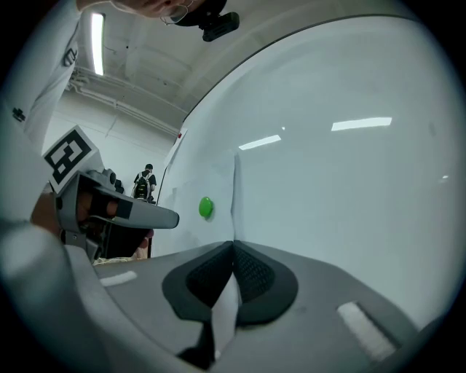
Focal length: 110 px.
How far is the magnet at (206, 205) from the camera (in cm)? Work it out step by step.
Real size ≈ 3.3 cm
Opposite edges: (206, 197), (206, 219)
Size in the image = 219 - 197 = 22 px
Distance = focal length * real size / size in the image = 110 * 3.3 / 22 = 16.5 cm
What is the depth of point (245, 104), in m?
0.166
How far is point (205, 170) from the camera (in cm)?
19.9
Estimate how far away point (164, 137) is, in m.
2.825
